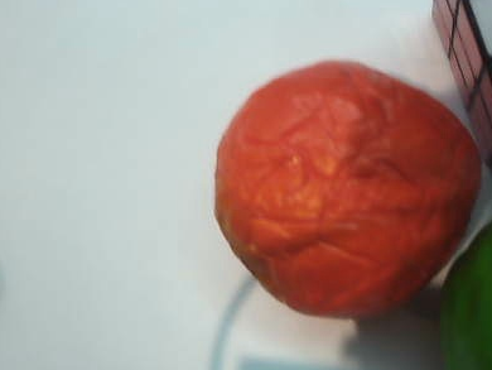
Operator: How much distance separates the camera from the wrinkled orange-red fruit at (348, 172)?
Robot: 13.2 centimeters
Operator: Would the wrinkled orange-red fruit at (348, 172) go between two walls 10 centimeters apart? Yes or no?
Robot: yes
